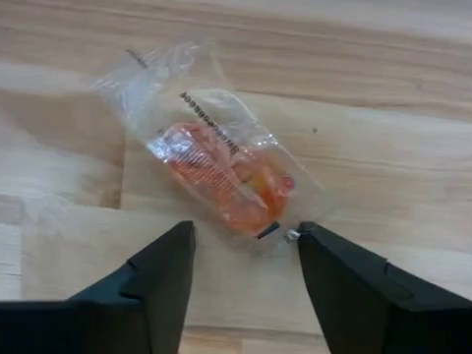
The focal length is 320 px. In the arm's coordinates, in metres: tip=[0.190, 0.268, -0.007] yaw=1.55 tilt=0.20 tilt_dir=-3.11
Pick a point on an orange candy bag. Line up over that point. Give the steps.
Orange candy bag: at (225, 177)
Spot straight below the gripper: (247, 235)
Error right in the picture ~ -0.007 m
Error up in the picture ~ 0.021 m
Picture right, in the arm's axes = (cos(yaw), sin(yaw)) = (cos(1.55), sin(1.55)) = (0.021, 1.000)
Picture up, in the arm's axes = (-sin(yaw), cos(yaw)) = (-1.000, 0.021)
Move = error right * picture right + error up * picture up = -0.007 * (0.021, 1.000) + 0.021 * (-1.000, 0.021) = (-0.021, -0.007) m
Target = tip + move = (0.190, 0.268) + (-0.021, -0.007) = (0.169, 0.261) m
Distance to move = sqrt((-0.021)**2 + (-0.007)**2) = 0.022 m
Lined up already (within 0.02 m)? 0.022 >= 0.02, so no
